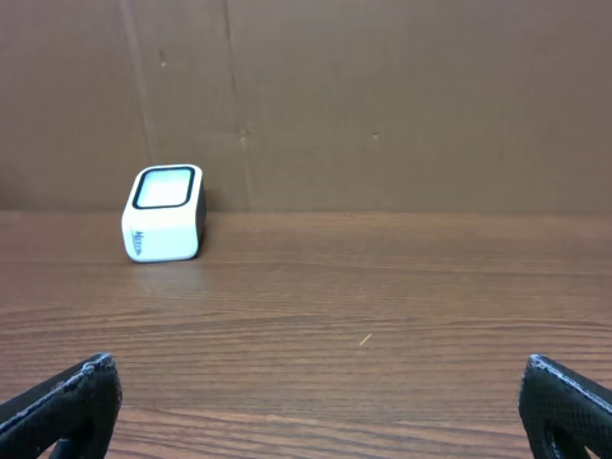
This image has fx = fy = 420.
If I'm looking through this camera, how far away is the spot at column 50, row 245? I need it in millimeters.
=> 591 millimeters.
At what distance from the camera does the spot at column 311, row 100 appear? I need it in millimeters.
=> 583 millimeters.
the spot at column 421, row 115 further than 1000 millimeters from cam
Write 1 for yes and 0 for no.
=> 0
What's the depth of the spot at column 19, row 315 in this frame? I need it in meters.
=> 0.440 meters.
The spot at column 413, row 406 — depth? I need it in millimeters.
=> 312 millimeters.
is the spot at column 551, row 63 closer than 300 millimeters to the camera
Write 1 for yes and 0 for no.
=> 0
